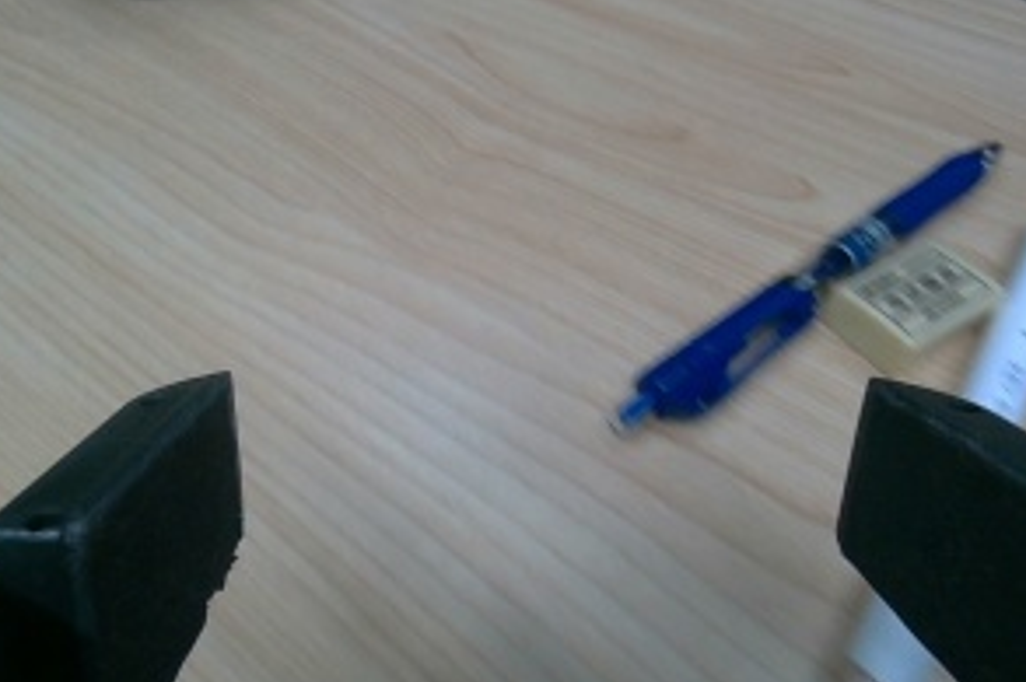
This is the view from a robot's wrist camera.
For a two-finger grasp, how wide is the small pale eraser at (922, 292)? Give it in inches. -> 0.9 in wide.
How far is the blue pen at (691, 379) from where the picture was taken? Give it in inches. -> Maybe 6.6 in.
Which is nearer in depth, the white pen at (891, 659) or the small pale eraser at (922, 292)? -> The nearer one is the white pen.
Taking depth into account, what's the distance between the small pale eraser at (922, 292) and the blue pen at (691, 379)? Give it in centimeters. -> Around 6.0 cm.
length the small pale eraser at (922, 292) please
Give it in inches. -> That's around 1.4 in.
